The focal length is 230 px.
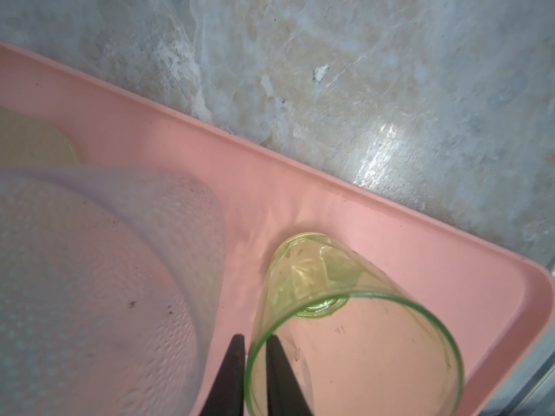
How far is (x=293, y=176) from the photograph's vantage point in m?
0.141

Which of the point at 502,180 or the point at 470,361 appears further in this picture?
the point at 470,361

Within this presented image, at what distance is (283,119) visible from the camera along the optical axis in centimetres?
13.8

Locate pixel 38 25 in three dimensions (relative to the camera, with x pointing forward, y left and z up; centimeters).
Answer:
(12.0, 13.2, 9.5)

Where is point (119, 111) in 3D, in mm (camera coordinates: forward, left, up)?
(128, 91, 52)

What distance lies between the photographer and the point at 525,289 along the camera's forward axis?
164 mm

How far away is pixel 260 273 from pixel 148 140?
0.104 m

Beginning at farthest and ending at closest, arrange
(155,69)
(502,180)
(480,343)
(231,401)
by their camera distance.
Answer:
(480,343) > (502,180) > (155,69) > (231,401)

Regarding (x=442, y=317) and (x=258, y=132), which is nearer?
(x=258, y=132)

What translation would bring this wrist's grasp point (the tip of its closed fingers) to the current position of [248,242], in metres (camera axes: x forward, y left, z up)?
(0.058, 0.010, 0.032)

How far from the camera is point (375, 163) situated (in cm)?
14.6

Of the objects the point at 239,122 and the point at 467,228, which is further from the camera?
the point at 467,228

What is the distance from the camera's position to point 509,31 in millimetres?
133

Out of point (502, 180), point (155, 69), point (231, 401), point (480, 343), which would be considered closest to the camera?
point (231, 401)

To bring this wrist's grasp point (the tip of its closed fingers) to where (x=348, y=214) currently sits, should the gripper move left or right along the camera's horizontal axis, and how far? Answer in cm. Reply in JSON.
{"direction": "right", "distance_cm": 5.2}

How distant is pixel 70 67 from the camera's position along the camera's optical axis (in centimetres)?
12.5

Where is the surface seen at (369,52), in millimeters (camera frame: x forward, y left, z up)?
(132, -49, 78)

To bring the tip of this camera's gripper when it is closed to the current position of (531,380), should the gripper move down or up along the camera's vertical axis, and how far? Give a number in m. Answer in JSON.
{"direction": "down", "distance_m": 0.066}

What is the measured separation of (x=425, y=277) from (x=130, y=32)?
223 millimetres

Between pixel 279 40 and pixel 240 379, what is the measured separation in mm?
146

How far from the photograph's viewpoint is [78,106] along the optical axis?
127 millimetres

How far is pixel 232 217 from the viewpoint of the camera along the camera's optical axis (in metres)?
0.146

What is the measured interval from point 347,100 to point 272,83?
1.72 inches

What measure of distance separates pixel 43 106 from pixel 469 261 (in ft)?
0.898

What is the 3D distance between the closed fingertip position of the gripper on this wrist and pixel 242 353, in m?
0.015

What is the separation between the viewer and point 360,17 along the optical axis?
0.420ft

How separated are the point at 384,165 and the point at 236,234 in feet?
0.324
